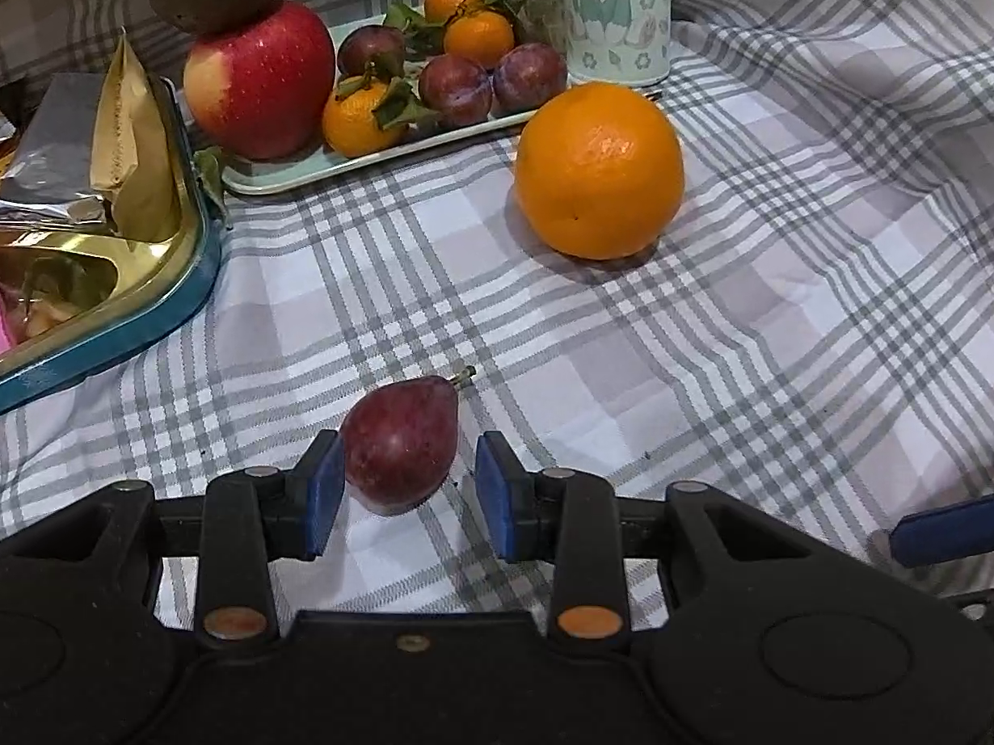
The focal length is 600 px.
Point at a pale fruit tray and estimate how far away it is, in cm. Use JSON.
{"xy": [288, 178], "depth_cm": 28.4}
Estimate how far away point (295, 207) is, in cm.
27.7
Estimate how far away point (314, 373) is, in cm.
22.3
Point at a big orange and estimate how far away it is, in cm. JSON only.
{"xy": [600, 170], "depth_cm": 20.3}
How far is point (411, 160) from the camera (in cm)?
28.8
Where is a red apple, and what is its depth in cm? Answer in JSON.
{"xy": [257, 82], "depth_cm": 24.6}
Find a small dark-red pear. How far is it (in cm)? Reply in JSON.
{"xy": [399, 452], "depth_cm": 17.4}
